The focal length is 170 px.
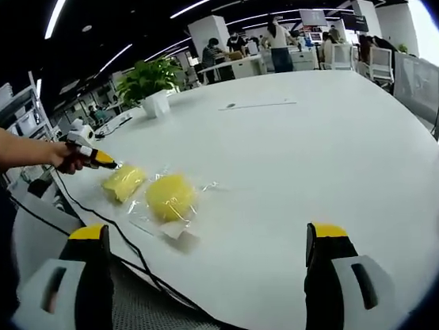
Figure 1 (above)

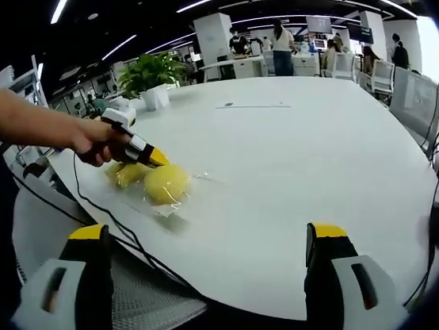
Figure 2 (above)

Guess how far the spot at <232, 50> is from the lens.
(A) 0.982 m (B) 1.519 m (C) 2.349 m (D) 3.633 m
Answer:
D
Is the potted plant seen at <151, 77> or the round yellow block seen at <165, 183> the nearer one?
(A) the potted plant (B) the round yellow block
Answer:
B
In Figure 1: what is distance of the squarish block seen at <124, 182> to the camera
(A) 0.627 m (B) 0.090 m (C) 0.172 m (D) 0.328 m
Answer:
D
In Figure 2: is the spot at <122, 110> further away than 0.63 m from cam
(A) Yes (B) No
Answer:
B
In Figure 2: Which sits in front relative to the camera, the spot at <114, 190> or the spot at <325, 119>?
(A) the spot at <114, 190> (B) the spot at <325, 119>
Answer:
A
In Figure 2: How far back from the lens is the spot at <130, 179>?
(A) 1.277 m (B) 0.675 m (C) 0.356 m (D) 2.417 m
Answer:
C
